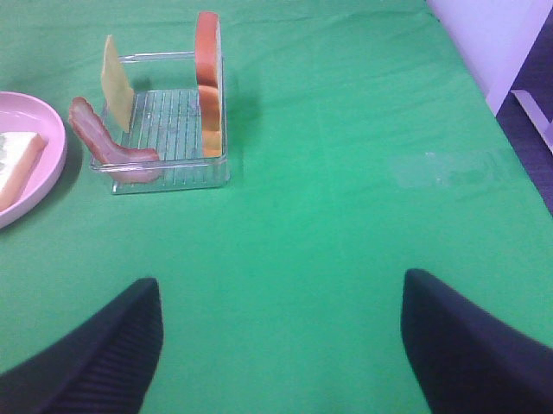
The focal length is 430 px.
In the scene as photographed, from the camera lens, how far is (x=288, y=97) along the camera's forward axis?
0.561m

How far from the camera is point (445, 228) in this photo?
1.412 feet

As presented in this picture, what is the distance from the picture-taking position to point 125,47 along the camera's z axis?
0.629 metres

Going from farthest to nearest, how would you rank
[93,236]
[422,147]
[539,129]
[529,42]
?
[539,129]
[529,42]
[422,147]
[93,236]

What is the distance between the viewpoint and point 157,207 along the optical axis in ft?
1.460

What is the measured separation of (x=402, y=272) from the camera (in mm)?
399

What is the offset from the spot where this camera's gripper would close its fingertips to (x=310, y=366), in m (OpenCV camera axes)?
(0.027, 0.108, 0.225)

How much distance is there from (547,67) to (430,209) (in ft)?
4.490

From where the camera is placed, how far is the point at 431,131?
0.521 meters

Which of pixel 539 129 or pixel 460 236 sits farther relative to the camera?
pixel 539 129

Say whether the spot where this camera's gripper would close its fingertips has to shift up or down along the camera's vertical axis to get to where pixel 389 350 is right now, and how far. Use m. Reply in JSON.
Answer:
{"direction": "down", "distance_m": 0.098}

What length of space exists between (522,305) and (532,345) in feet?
1.147

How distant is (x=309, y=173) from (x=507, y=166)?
0.723ft

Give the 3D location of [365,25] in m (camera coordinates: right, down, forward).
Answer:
(0.137, -0.258, 0.674)

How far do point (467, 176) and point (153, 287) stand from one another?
0.438 meters

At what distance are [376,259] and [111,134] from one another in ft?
1.081

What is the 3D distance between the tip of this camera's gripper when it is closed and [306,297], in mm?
270

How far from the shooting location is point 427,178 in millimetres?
472

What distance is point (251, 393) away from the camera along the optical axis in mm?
332

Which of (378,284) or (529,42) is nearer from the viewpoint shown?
(378,284)

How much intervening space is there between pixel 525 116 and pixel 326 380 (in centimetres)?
130.2

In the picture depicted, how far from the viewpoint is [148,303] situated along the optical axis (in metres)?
0.106

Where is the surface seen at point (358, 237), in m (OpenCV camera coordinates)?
(0.080, 0.045, 0.423)

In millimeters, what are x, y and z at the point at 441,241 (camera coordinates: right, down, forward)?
(159, 48, 421)

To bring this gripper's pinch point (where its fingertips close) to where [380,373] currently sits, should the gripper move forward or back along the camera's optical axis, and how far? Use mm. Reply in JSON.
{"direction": "forward", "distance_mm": 222}

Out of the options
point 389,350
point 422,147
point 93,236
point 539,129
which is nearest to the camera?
point 389,350
